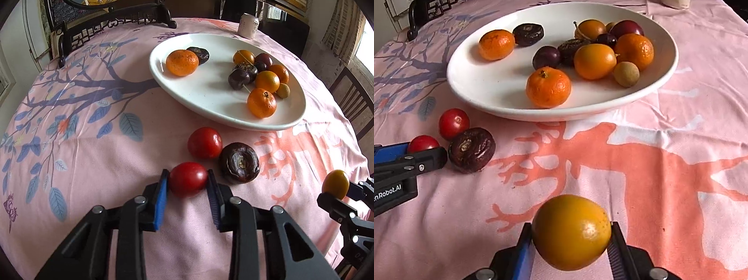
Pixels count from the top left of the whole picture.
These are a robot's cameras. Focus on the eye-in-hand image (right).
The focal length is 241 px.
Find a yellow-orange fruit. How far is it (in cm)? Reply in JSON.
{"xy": [571, 232], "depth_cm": 9.8}
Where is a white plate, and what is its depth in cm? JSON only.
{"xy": [482, 86], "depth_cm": 23.5}
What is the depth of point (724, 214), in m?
0.146
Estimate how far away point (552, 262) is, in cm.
10.1
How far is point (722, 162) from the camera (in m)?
0.169
